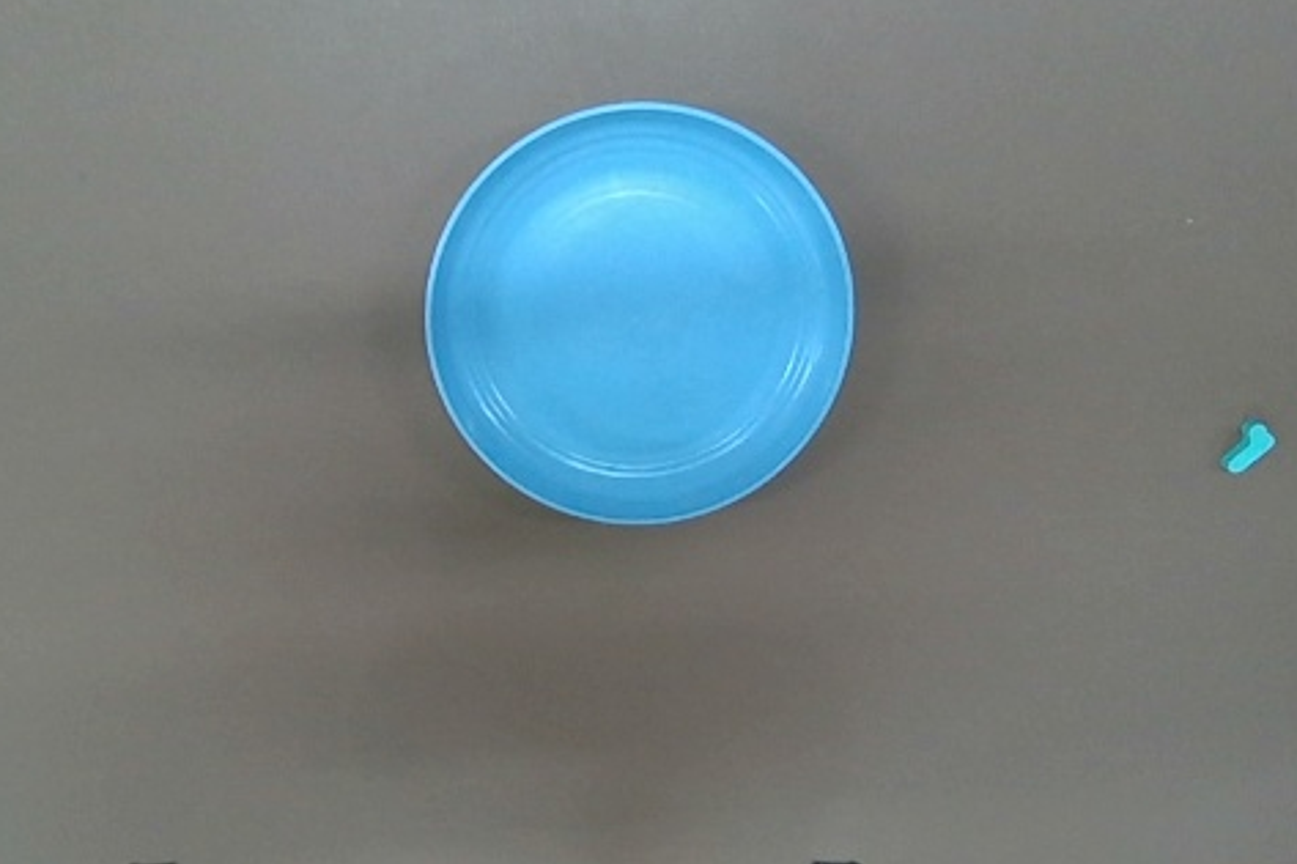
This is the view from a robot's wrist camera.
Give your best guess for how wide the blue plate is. Approx. 19.6 cm.
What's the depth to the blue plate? Approx. 50.9 cm.
